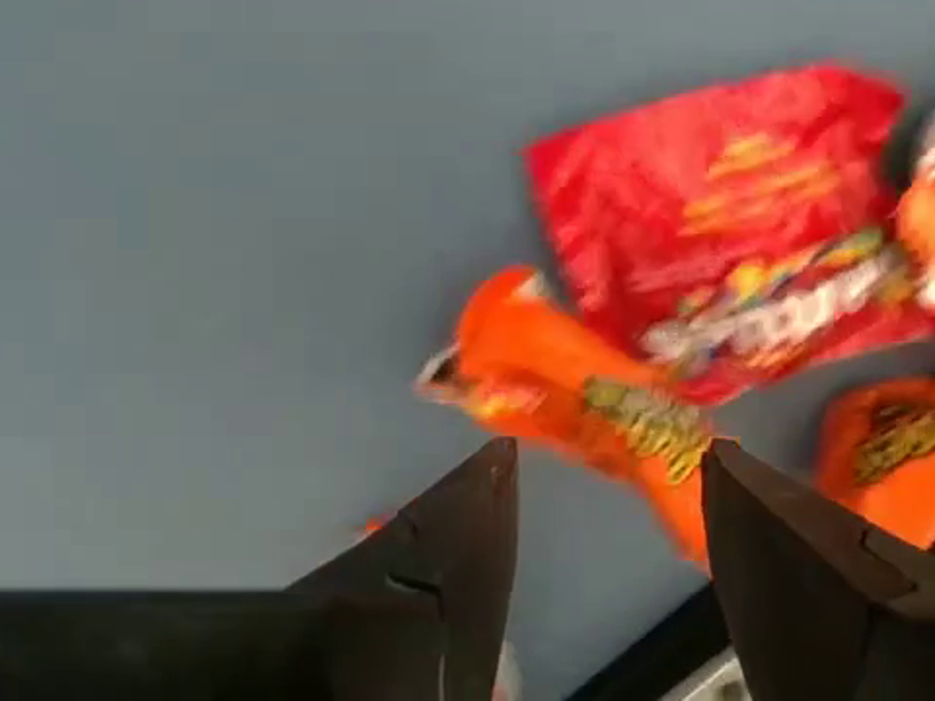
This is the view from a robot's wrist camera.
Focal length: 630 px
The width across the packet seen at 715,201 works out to 6.7 cm.
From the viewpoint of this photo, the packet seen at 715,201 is 11.9 cm away.
